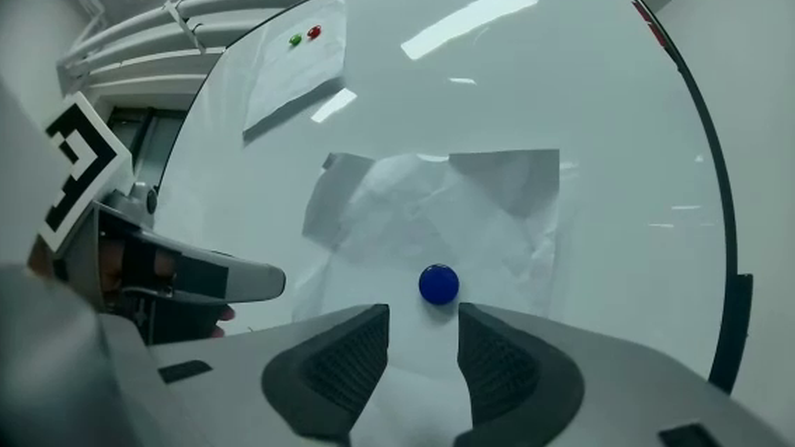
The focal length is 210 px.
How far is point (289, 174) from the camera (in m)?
0.221
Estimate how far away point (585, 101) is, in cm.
15.9
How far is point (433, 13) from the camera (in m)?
0.241
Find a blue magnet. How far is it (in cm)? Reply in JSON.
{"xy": [440, 285], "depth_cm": 14.5}
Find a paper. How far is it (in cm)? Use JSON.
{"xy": [440, 209], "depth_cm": 16.4}
